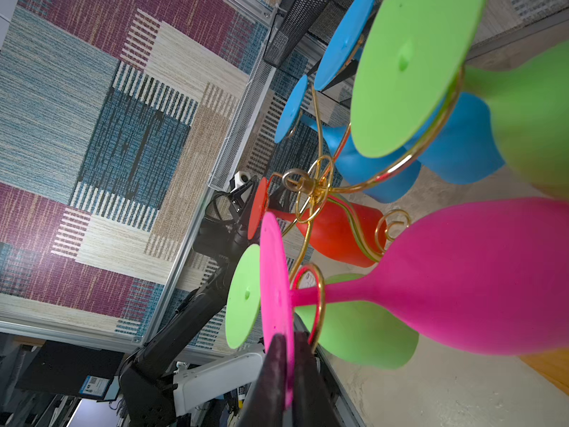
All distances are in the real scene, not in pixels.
Distance (the point at (205,309), the point at (159,270)) - 383 millimeters
estimated depth of the point at (205,309) - 480 millimeters
depth reading for the point at (291,116) - 262 millimeters
dist the point at (275,410) to the point at (299,149) - 813 millimeters
